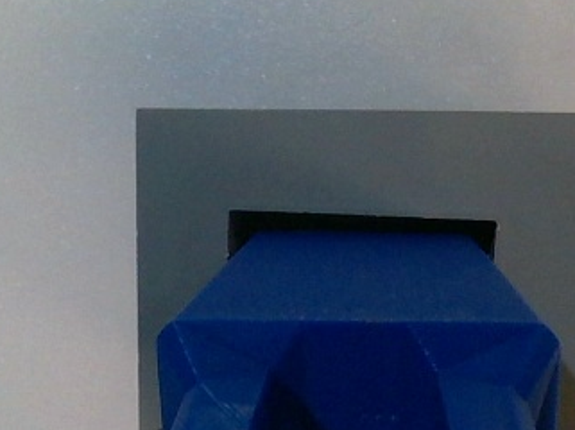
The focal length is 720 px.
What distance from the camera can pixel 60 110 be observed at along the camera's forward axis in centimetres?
22.1

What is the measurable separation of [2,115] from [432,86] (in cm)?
12.9

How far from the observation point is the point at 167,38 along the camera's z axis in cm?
21.6

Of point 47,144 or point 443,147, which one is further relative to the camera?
point 47,144

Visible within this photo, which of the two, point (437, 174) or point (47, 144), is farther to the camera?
point (47, 144)

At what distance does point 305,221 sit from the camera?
5.09 inches

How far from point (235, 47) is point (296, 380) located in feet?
0.490

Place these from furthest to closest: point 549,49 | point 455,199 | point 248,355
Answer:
point 549,49
point 455,199
point 248,355

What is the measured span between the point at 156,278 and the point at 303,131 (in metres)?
0.037

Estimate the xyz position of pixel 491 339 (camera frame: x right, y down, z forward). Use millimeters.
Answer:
(23, 14, 79)

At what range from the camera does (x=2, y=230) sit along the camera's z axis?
0.731 feet

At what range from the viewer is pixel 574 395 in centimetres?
11.9

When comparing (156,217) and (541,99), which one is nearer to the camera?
(156,217)

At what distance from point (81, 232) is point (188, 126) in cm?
10.4

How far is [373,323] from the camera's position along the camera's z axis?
0.265ft

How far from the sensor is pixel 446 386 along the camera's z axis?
3.00 inches

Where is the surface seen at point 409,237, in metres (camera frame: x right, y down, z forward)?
(0.021, 0.004, 0.125)

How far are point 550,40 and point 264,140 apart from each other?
0.109 metres

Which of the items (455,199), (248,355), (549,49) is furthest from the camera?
(549,49)

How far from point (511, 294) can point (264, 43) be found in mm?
140

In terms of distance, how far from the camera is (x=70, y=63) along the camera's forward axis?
0.220 metres

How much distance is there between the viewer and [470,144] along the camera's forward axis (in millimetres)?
120

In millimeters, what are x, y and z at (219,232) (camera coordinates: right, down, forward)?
(-12, 3, 128)
